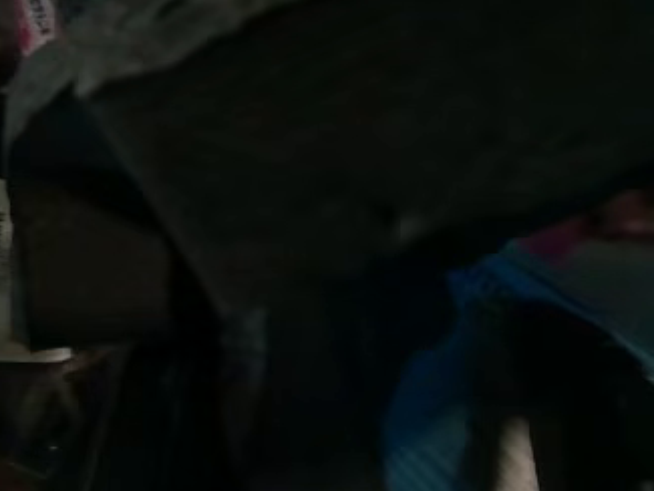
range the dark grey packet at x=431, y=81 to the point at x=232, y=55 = 0.6 inches.
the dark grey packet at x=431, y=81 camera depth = 2.5 inches.
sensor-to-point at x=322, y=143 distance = 2.5 inches.
